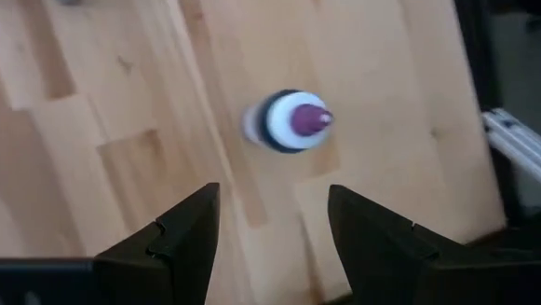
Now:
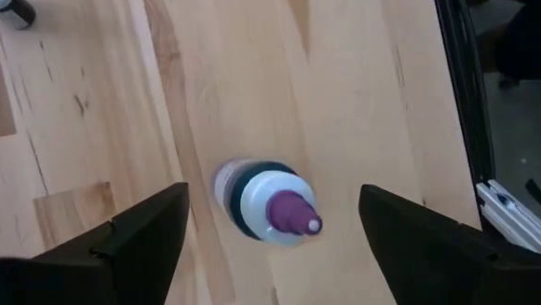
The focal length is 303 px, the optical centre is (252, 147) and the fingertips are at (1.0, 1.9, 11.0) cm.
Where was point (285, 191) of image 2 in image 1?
[301, 105]
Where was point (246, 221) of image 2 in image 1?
[273, 136]
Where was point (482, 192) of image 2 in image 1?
[489, 120]
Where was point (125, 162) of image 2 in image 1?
[166, 111]
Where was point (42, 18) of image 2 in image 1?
out of view
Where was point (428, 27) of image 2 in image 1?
out of view
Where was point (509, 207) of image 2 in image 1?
[516, 131]
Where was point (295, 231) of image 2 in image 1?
[313, 129]
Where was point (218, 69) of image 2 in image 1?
[237, 24]
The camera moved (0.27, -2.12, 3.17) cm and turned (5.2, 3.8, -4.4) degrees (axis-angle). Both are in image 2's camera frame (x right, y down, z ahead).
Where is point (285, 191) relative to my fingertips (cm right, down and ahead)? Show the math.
Match in image 1: (301, 105)
Lens distortion: small
With the camera's turn undone = (301, 105) rotated by (-5.2, -3.8, 4.4) degrees = (282, 136)
Parallax in y = 136 − 191 = -55 px
Pixels from centre = 136 − 147 = -11 px
Depth = (focal length × move down − pixels from centre × move ahead) / parallax = (303 × (-2.12) − (-11) × 3.17) / (-55) = (-642.36 − (-34.87)) / (-55) = -607.49 / (-55) = 11.0 cm
Right of the camera = (x − centre x) × depth / focal length = (285 − 252) × 11.0 / 303 = 1.2 cm
Down from the camera = (y − centre y) × depth / focal length = (191 − 147) × 11.0 / 303 = 1.6 cm
Offset = (right, down, depth) − fingertips = (1.2, 1.6, 11.0) − (1.0, 1.9, 11.0) = (0.2, -0.3, 0.0) cm
Would closing now pinch that exact spot? yes
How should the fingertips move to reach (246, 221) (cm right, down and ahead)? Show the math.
Match in image 1: (273, 136)
Lens distortion: small
With the camera's turn undone = (273, 136) rotated by (-5.2, -3.8, 4.4) degrees = (253, 164)
Parallax in y = 164 − 221 = -57 px
Pixels from centre = 164 − 147 = 17 px
Depth = (focal length × move down − pixels from centre × move ahead) / parallax = (303 × (-2.12) − 17 × 3.17) / (-57) = (-642.36 − 53.89) / (-57) = -696.25 / (-57) = 12.2 cm
Right of the camera = (x − centre x) × depth / focal length = (246 − 252) × 12.2 / 303 = -0.2 cm
Down from the camera = (y − centre y) × depth / focal length = (221 − 147) × 12.2 / 303 = 3.0 cm
Offset = (right, down, depth) − fingertips = (-0.2, 3.0, 12.2) − (1.0, 1.9, 11.0) = (-1.2, 1.1, 1.2) cm
Would closing now pinch that exact spot? maybe
